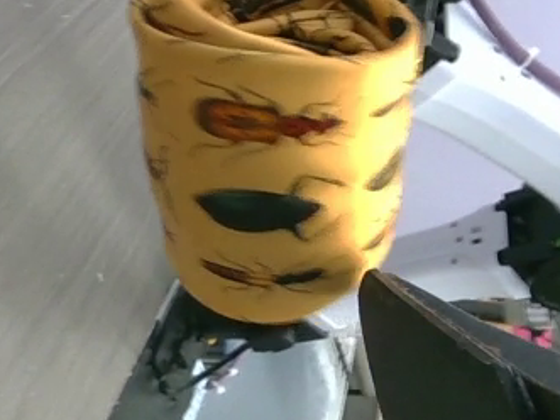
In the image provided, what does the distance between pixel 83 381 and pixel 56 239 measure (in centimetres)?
12.1

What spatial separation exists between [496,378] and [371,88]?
5.8 cm

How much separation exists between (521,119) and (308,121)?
0.313m

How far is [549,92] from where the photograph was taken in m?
0.413

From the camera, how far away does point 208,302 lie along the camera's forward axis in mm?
156

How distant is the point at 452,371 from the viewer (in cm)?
9.9

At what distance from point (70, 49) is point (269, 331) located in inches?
12.43

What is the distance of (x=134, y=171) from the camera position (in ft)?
2.060

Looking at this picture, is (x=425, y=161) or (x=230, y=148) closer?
(x=230, y=148)

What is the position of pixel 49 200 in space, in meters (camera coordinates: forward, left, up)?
(0.506, 0.181, 0.007)

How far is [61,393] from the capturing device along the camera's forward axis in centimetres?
50.6

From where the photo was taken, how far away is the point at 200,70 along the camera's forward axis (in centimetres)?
11.9

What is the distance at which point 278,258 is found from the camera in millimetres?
142

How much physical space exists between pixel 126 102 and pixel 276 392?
488 millimetres

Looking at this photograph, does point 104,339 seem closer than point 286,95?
No

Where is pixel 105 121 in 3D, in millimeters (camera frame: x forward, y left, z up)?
(586, 158, 80)

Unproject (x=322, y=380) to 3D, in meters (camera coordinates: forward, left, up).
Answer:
(1.130, -0.067, -0.281)

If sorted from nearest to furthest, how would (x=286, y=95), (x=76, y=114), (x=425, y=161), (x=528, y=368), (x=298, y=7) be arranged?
1. (x=528, y=368)
2. (x=286, y=95)
3. (x=298, y=7)
4. (x=76, y=114)
5. (x=425, y=161)

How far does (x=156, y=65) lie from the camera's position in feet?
0.402

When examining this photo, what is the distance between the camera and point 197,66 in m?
0.119

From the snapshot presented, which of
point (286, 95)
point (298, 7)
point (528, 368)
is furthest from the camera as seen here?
point (298, 7)

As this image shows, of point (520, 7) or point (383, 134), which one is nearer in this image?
point (383, 134)

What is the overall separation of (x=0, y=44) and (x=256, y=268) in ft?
1.304
